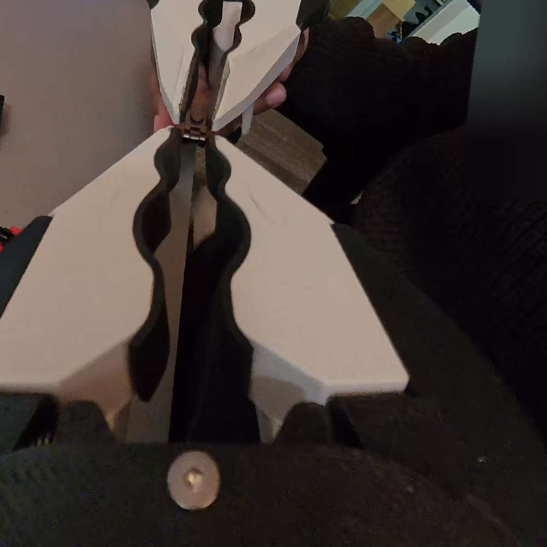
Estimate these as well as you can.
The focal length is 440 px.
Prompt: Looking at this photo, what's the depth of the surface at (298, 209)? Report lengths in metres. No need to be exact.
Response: 0.10

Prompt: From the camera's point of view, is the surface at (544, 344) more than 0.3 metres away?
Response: No.

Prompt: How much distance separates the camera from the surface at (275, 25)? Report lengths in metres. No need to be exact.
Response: 0.17

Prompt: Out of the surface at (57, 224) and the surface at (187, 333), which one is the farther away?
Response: surface at (187, 333)

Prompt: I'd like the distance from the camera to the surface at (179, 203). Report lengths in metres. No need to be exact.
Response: 0.29

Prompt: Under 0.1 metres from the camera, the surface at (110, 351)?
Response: Yes.

